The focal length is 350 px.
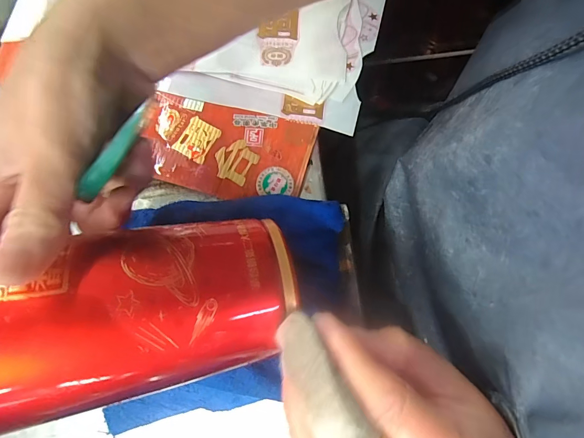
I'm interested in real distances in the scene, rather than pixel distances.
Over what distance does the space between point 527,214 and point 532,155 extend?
2.7cm

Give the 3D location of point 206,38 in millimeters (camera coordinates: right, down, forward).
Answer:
(-47, -100, 196)

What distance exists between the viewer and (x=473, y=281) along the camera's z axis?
7.43 inches

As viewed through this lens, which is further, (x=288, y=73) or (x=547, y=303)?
(x=288, y=73)

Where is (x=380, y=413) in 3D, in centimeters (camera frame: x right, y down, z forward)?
(3.4, 7.5, 13.7)

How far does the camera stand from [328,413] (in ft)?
0.445

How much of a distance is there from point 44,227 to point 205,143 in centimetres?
15.2

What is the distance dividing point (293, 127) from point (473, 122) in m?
0.126

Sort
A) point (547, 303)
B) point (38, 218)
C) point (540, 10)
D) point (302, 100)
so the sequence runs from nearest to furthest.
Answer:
point (38, 218)
point (547, 303)
point (540, 10)
point (302, 100)

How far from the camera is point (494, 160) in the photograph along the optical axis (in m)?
0.180

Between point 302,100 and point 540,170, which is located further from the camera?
point 302,100

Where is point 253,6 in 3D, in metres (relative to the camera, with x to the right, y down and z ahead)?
(-0.022, -0.121, 0.201)

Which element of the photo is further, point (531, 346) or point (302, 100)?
point (302, 100)

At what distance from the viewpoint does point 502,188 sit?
0.176 meters

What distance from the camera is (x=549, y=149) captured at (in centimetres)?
15.4

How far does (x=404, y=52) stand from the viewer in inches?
28.67

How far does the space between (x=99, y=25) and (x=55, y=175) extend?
0.069 meters

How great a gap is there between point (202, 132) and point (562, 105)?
0.729ft

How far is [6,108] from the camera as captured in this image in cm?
14.3

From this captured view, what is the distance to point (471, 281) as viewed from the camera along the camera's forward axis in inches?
7.49

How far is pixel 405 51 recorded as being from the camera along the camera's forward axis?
727 mm

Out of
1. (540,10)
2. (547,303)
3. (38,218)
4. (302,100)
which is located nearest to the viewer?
(38,218)
